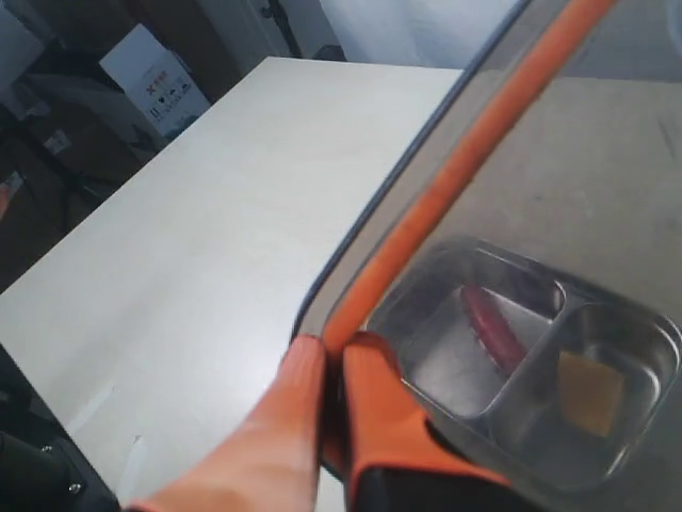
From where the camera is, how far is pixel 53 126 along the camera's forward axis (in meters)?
1.916

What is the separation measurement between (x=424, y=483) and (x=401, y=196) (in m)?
0.059

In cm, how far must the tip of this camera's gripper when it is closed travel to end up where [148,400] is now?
53.8

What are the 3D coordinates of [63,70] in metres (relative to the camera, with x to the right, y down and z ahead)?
(-0.966, -0.574, 1.858)

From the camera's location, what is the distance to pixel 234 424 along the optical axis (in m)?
0.079

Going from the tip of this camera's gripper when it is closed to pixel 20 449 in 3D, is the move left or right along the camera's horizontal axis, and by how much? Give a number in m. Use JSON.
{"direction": "left", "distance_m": 0.298}

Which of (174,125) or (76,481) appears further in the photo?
(174,125)

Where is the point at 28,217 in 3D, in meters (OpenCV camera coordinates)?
(-1.006, -0.057, 1.715)

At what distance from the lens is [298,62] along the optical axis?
3.410 feet

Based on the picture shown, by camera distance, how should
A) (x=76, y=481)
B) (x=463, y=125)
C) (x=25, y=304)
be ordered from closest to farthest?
1. (x=463, y=125)
2. (x=76, y=481)
3. (x=25, y=304)

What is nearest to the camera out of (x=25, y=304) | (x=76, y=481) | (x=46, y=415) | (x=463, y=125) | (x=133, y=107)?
(x=463, y=125)

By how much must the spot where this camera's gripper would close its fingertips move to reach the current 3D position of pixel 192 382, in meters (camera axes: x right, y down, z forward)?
(-0.161, 0.131, 0.463)

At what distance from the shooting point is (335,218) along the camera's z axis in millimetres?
674

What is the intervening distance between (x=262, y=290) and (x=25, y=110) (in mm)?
1878

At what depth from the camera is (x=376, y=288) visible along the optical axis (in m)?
0.108

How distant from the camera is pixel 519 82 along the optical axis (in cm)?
10.2

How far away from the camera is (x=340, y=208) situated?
26.85 inches

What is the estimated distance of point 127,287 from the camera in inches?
29.70

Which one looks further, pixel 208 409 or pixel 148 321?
pixel 148 321

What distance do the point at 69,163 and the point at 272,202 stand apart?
1459 millimetres

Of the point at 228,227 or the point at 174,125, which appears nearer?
the point at 228,227

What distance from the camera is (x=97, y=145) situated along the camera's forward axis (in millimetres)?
1980

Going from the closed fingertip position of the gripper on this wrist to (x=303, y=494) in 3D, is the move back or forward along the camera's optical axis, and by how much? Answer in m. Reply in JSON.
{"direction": "back", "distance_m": 0.055}

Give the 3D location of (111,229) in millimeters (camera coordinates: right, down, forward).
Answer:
(-381, -8, 883)

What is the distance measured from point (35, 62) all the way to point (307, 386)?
2282 millimetres

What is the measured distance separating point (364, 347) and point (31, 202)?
190.0cm

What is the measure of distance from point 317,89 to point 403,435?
0.905m
